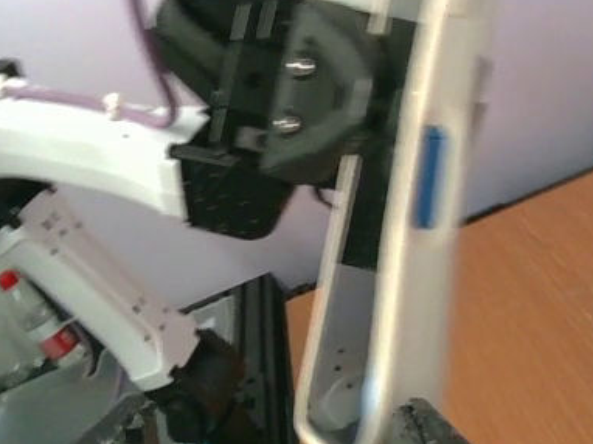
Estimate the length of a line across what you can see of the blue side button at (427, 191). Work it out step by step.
Physical size ≈ 1.9 cm
Edge pixels: (424, 228), (434, 128)
Size in pixels = √((434 − 424)² + (228 − 128)²) = 100 px
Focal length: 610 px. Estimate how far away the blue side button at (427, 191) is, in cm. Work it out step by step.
Depth = focal length × physical size / size in pixels = 610 × 1.9 / 100 = 11.6 cm
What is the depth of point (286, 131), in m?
0.21
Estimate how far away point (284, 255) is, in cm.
88.9
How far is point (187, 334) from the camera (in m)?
0.56
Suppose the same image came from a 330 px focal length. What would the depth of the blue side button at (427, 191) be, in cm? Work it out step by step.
Depth = focal length × physical size / size in pixels = 330 × 1.9 / 100 = 6.3 cm
